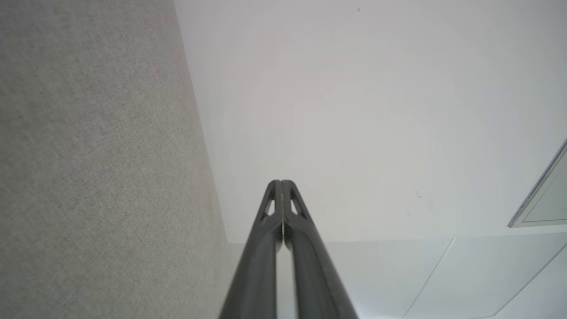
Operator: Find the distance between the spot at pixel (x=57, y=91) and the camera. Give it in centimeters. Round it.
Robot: Maybe 14 cm.
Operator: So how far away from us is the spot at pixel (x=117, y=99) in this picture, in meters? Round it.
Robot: Maybe 0.19 m.
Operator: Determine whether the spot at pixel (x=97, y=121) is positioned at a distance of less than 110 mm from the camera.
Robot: No.
